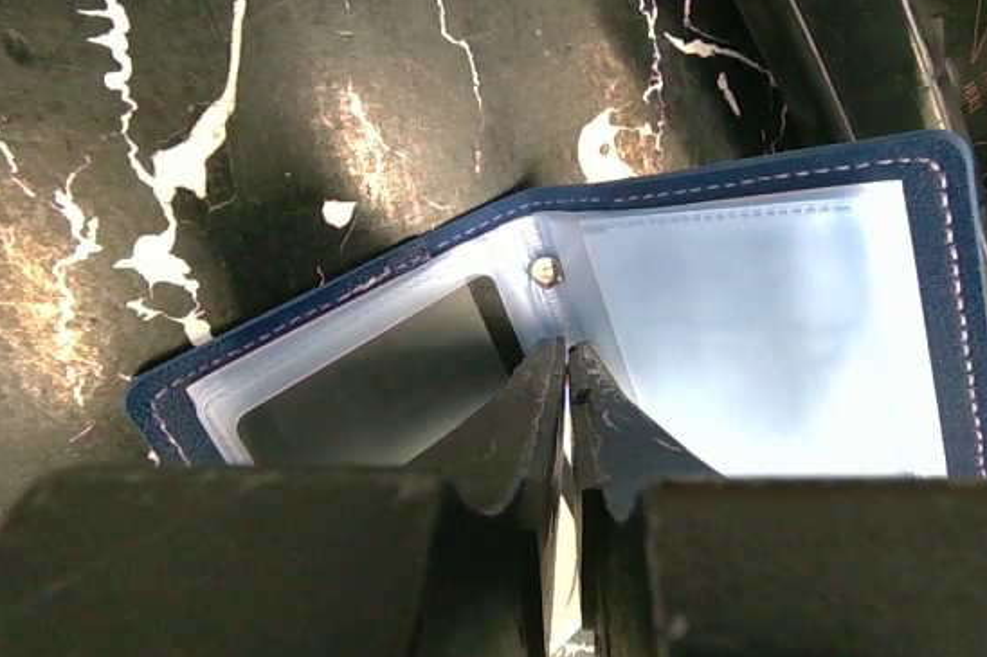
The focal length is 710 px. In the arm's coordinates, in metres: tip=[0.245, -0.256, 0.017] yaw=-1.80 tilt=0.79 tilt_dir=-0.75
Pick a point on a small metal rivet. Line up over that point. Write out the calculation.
Small metal rivet: pixel (544, 269)
Spot straight below the gripper: (549, 346)
Error right in the picture ≈ -0.004 m
Error up in the picture ≈ 0.020 m
Picture right, in the arm's axes = (cos(yaw), sin(yaw)) = (cos(-1.80), sin(-1.80)) = (-0.227, -0.974)
Picture up, in the arm's axes = (-sin(yaw), cos(yaw)) = (0.974, -0.227)
Move = error right · picture right + error up · picture up = -0.004 · (-0.227, -0.974) + 0.020 · (0.974, -0.227) = (0.020, -0.001) m
Goal = tip + move = (0.245, -0.256) + (0.020, -0.001) = (0.265, -0.257) m
Length of the move = √(0.020² + (-0.001)²) = 0.02002 m
Already lined up (within 0.02 m)? 0.02002 ≥ 0.02, so no
